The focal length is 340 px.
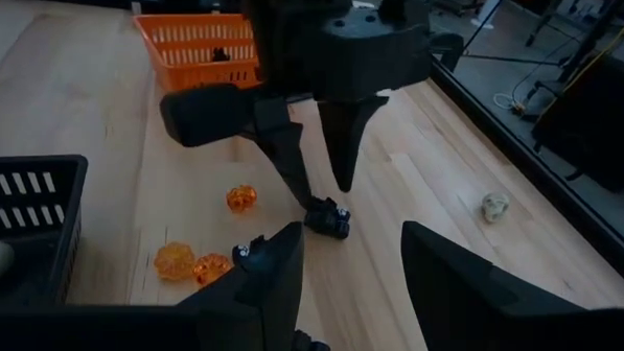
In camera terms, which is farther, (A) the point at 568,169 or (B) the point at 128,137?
(A) the point at 568,169

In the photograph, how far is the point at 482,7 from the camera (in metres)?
3.941

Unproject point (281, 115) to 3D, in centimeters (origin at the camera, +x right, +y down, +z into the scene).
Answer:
(-1.8, -3.7, 21.1)

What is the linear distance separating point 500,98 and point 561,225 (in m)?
2.668

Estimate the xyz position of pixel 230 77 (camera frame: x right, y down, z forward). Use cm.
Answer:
(-7.8, -9.4, 33.0)

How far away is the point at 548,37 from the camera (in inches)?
144.64

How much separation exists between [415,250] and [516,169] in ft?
1.168

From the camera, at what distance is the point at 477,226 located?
0.301 meters

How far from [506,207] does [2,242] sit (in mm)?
370

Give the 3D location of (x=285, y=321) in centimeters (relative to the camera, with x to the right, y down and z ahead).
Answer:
(-0.6, 3.5, 8.1)

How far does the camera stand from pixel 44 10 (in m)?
0.434

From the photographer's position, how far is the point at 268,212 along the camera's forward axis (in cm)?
26.6

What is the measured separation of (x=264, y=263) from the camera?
2.98 inches

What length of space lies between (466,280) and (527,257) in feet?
0.886

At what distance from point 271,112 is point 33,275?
0.166 meters

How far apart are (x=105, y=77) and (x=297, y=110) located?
20.2cm

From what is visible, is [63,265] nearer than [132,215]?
Yes

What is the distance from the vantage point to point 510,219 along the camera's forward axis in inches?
12.43

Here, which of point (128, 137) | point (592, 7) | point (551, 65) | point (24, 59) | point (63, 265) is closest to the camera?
point (63, 265)

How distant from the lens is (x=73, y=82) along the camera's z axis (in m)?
0.340

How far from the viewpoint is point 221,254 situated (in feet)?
0.760

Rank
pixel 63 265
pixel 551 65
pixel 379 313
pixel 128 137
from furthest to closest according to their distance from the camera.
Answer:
pixel 551 65
pixel 128 137
pixel 379 313
pixel 63 265

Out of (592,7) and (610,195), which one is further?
(592,7)
